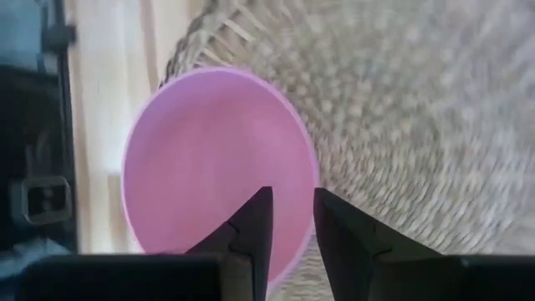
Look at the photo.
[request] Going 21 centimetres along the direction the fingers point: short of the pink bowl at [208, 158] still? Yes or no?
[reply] no
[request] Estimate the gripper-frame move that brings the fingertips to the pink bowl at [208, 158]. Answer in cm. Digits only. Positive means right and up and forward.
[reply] [-6.2, -3.1, 12.1]
